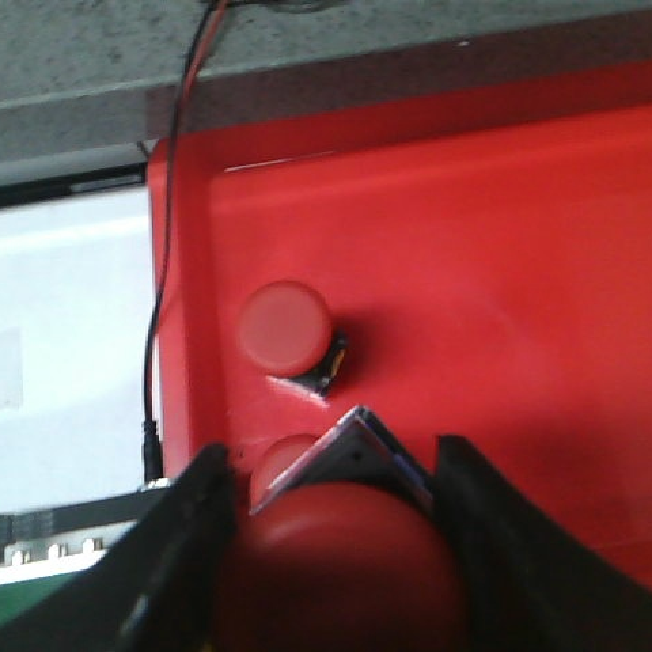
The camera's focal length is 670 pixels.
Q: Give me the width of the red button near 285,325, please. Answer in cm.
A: About 3.6 cm.
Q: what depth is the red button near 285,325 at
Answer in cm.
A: It's roughly 26.0 cm from the lens.
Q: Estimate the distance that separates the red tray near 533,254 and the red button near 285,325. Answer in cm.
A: About 14.8 cm.
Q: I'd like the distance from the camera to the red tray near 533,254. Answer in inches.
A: 13.3 in or so.
